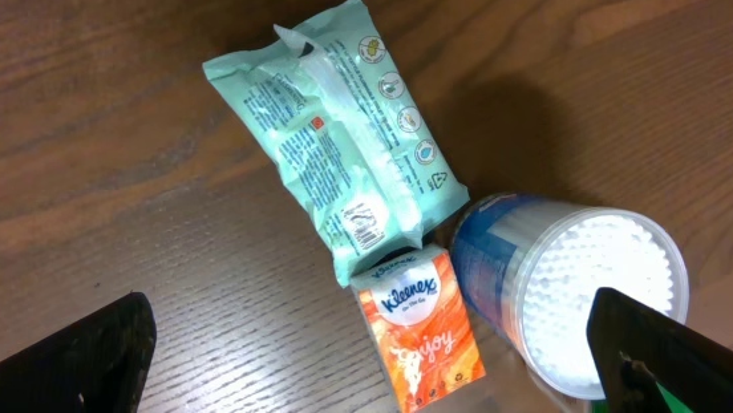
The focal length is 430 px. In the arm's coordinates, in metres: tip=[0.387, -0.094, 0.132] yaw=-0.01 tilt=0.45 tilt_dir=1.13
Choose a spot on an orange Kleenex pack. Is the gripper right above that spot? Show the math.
Orange Kleenex pack: pixel (417, 320)
Where the gripper would land: (314, 235)
Offset right in the picture ≈ 0.050 m
Offset up in the picture ≈ -0.041 m
Picture right, in the arm's axes = (cos(yaw), sin(yaw)) = (cos(-0.01), sin(-0.01)) = (1.000, -0.010)
Picture up, in the arm's axes = (-sin(yaw), cos(yaw)) = (0.010, 1.000)
Move = offset right × picture right + offset up × picture up = 0.050 × (1.000, -0.010) + (-0.041) × (0.010, 1.000) = (0.050, -0.042) m
Goal = tip + move = (0.387, -0.094) + (0.050, -0.042) = (0.437, -0.136) m
Distance to move = √(0.050² + (-0.042)²) = 0.065 m
Lined up (within 0.02 m)? 0.065 ≥ 0.02, so no
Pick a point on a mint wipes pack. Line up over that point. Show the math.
Mint wipes pack: pixel (335, 134)
Where the gripper would land: (314, 235)
Offset right in the picture ≈ 0.008 m
Offset up in the picture ≈ 0.050 m
Picture right, in the arm's axes = (cos(yaw), sin(yaw)) = (cos(-0.01), sin(-0.01)) = (1.000, -0.010)
Picture up, in the arm's axes = (-sin(yaw), cos(yaw)) = (0.010, 1.000)
Move = offset right × picture right + offset up × picture up = 0.008 × (1.000, -0.010) + 0.050 × (0.010, 1.000) = (0.009, 0.050) m
Goal = tip + move = (0.387, -0.094) + (0.009, 0.050) = (0.396, -0.044) m
Distance to move = √(0.009² + 0.050²) = 0.051 m
Lined up to begin with (within 0.02 m)? 0.051 ≥ 0.02, so no
